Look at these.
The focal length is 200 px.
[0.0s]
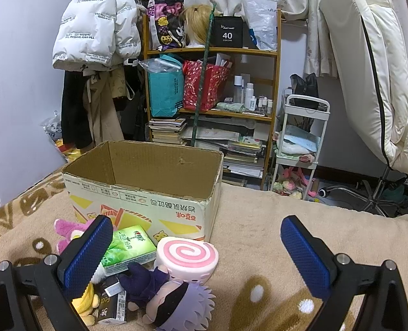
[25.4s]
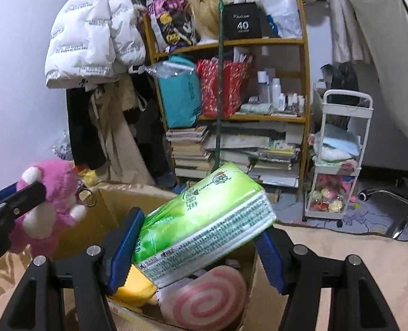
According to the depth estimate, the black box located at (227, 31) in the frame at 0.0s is 77.8 centimetres from the camera.
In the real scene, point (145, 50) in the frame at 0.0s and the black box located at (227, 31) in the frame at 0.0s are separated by 43.8 centimetres, point to point.
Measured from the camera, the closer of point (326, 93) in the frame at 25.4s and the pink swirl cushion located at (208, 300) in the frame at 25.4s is the pink swirl cushion located at (208, 300) in the frame at 25.4s.
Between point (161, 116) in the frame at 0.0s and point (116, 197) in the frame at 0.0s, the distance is 82.7 centimetres.
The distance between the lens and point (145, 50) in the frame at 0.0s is 89.0 centimetres.
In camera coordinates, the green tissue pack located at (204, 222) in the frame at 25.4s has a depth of 8.7 centimetres.
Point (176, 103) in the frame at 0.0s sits 99.1 centimetres from the camera.
